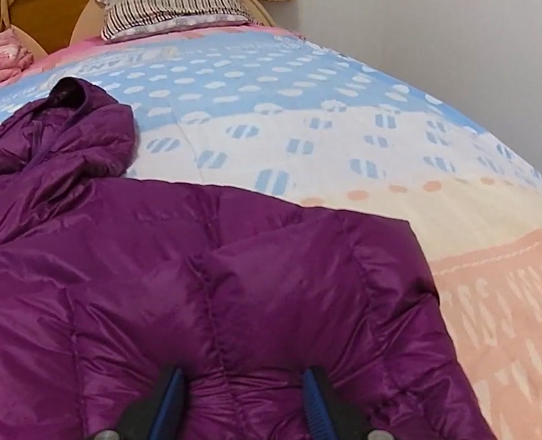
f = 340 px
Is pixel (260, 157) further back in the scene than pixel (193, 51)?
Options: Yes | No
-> No
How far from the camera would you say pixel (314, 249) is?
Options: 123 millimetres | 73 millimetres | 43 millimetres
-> 123 millimetres
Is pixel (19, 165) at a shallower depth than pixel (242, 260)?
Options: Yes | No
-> No
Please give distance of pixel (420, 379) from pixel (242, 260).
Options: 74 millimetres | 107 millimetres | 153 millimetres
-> 74 millimetres
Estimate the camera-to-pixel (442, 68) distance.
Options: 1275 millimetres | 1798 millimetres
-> 1275 millimetres
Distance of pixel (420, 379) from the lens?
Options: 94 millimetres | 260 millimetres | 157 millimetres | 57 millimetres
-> 94 millimetres
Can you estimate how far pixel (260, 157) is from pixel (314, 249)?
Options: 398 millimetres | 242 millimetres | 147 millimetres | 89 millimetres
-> 147 millimetres
